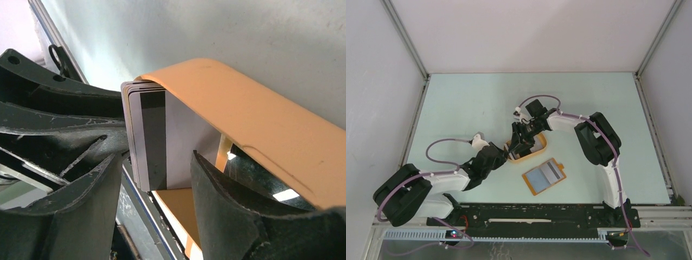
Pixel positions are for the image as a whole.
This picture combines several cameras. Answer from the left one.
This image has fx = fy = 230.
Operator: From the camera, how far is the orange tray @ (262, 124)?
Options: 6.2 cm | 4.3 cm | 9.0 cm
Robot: 9.0 cm
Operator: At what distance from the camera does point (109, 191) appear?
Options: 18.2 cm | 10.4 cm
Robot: 10.4 cm
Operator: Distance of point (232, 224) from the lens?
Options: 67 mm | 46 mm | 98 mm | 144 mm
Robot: 67 mm
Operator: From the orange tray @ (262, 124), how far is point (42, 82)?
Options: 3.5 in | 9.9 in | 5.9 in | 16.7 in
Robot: 5.9 in
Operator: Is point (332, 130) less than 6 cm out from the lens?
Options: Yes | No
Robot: No
